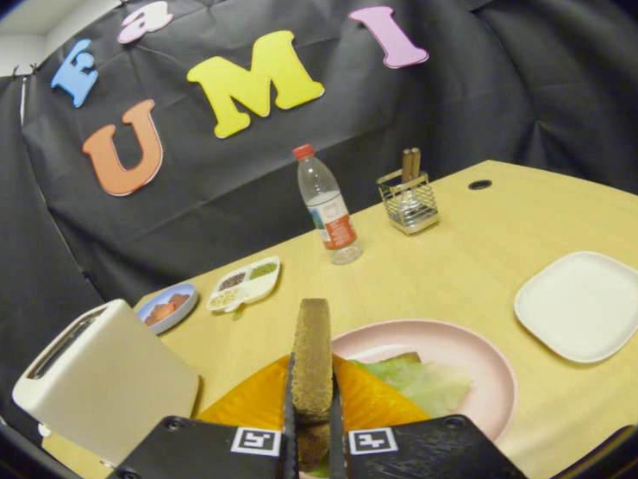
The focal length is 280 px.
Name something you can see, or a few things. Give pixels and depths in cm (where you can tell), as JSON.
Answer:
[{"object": "desk", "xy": [451, 261], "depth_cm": 35.3}, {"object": "toaster", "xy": [105, 379]}, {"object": "leafy greens", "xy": [422, 383]}, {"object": "white tray", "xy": [585, 305]}, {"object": "pink plate", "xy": [494, 375], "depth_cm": 15.1}]

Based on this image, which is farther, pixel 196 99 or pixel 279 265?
pixel 196 99

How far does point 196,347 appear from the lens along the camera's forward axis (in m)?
0.382

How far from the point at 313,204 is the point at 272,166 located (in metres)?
0.395

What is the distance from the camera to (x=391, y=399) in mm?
91

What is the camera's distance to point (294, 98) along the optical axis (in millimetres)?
715

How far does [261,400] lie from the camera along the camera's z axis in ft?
0.299

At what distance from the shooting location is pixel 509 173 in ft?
1.902

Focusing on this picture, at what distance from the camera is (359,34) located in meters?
0.630

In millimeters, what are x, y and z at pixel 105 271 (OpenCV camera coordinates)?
(-778, 140, 783)

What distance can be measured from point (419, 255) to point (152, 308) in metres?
0.620

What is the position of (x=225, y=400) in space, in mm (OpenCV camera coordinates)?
(-37, 73, 88)

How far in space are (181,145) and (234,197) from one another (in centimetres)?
25.8

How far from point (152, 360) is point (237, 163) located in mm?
675

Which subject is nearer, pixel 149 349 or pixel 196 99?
pixel 149 349

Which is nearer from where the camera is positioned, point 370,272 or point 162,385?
point 162,385

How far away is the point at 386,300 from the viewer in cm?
33.4

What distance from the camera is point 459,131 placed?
0.760 m
